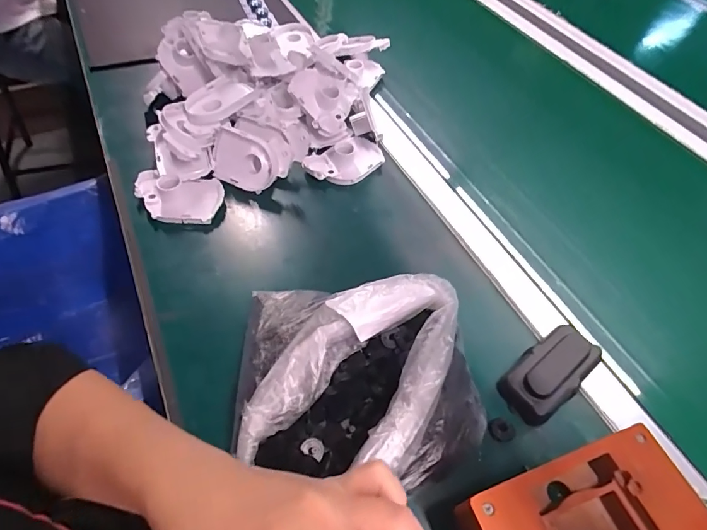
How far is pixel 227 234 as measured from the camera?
49.5 centimetres

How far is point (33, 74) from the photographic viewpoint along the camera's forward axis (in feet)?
3.320

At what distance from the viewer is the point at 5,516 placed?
0.204 m

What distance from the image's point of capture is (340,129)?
1.862ft

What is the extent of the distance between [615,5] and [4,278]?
5.109 ft

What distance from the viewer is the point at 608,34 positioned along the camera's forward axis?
1307 mm

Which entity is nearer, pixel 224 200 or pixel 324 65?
pixel 224 200

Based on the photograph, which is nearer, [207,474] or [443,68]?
[207,474]

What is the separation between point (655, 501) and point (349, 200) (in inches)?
15.88

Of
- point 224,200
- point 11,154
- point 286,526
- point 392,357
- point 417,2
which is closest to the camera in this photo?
point 286,526

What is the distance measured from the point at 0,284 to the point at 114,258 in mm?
169

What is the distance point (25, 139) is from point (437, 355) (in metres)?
1.668

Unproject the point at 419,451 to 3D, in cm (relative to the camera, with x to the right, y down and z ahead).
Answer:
(5.0, 14.1, 32.4)

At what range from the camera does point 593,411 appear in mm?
395

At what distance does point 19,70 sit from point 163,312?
0.964 m

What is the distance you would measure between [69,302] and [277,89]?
57.5cm

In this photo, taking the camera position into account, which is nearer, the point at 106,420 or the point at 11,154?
the point at 106,420

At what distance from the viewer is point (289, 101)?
59.2 cm

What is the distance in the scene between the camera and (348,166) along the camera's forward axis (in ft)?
1.811

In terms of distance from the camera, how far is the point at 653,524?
28.4 cm

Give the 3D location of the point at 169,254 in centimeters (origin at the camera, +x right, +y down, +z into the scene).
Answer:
(-19.9, -1.1, 46.6)

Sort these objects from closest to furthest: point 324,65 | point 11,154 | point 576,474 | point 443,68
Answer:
1. point 576,474
2. point 324,65
3. point 443,68
4. point 11,154

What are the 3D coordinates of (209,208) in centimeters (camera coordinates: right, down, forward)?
(-16.4, -6.4, 48.9)
